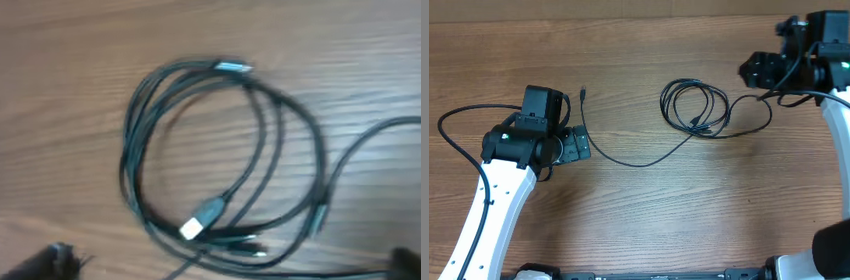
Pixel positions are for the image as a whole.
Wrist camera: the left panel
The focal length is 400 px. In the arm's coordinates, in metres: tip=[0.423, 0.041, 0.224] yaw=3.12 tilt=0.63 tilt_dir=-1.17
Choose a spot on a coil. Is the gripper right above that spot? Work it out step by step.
Coil: at (207, 217)
Going straight down, the gripper lands at: (322, 203)
Offset right in the image: about -0.096 m
Offset up in the image: about -0.013 m
Image right, in the arm's axes = (cos(yaw), sin(yaw)) = (cos(3.12), sin(3.12)) = (-1.000, 0.022)
Image up, in the arm's axes = (-sin(yaw), cos(yaw)) = (-0.022, -1.000)
Move = offset right * image right + offset up * image up = -0.096 * (-1.000, 0.022) + (-0.013) * (-0.022, -1.000) = (0.096, 0.011) m
New position = tip + move = (0.423, 0.041) + (0.096, 0.011) = (0.519, 0.052) m
Distance to move = sqrt(0.096^2 + 0.011^2) = 0.097 m
Lined up (within 0.02 m)? 0.097 >= 0.02, so no
